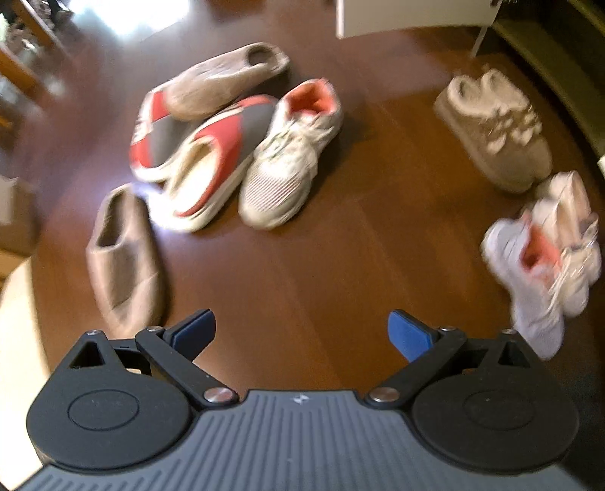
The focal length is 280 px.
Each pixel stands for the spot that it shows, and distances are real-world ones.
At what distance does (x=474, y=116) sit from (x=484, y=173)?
105 millimetres

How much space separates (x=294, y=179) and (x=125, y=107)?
53.6 cm

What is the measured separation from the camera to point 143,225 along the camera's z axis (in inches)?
17.36

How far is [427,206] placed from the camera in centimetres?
42.8

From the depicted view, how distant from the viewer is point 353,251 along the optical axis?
1.380 ft

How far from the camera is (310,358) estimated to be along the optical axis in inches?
15.36

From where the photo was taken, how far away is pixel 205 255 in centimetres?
43.9

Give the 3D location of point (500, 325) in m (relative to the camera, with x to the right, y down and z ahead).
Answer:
(0.325, 0.129, 0.372)

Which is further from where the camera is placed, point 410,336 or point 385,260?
point 385,260

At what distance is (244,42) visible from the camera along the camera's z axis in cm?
55.3

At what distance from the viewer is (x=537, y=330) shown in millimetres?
308

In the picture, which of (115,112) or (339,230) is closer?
(339,230)

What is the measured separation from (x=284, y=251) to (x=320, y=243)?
55mm

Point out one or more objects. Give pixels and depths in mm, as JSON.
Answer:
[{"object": "dark wooden floor", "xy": [314, 264], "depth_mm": 421}, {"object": "tan slipper", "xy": [223, 83], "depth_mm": 381}, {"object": "matching sneaker", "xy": [291, 159], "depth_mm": 386}]

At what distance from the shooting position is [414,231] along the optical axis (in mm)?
421

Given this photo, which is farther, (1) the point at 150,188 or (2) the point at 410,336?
(1) the point at 150,188

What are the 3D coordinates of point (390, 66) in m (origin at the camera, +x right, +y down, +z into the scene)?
(0.186, -0.389, 0.497)

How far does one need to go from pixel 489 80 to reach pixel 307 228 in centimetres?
46.3
